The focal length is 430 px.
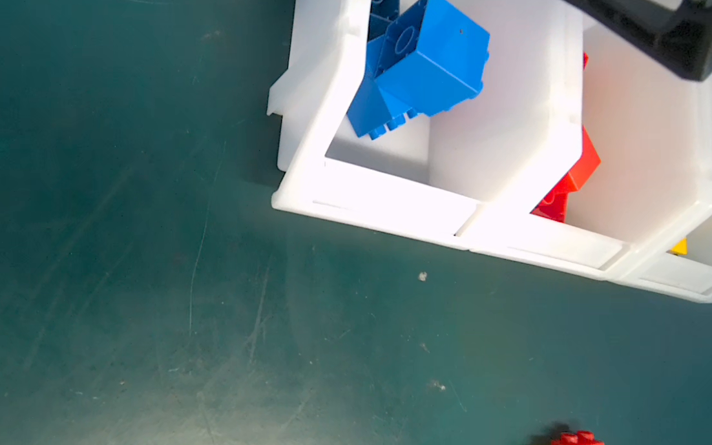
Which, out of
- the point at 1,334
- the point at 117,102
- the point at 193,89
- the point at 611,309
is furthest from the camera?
the point at 611,309

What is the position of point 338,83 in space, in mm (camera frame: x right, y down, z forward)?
(-8, -48, 161)

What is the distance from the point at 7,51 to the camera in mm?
157

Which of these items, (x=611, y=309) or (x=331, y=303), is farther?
(x=611, y=309)

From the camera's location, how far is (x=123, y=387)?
0.573 feet

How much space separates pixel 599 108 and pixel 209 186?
0.269m

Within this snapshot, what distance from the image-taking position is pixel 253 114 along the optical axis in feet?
0.715

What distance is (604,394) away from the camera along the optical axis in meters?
0.359

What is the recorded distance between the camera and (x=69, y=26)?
17.1cm

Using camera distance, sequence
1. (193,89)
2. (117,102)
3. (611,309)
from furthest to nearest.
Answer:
(611,309) > (193,89) > (117,102)

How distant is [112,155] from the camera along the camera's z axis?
0.178 meters

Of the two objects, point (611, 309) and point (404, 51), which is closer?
point (404, 51)

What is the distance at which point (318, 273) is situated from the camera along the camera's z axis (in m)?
0.233

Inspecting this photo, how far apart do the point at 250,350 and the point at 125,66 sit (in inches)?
5.52

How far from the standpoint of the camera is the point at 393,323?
10.16 inches

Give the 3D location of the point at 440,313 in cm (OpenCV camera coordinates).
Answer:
(4.7, 5.1, 27.9)

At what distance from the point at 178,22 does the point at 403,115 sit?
0.402ft

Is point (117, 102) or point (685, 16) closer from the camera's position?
point (685, 16)

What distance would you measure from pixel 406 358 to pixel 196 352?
4.80 inches

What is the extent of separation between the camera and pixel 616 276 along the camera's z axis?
0.320 meters

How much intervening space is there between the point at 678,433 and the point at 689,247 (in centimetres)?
13.8

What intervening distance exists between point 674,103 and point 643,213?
0.062m

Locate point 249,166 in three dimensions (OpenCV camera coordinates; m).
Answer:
(-0.056, -0.026, 0.215)
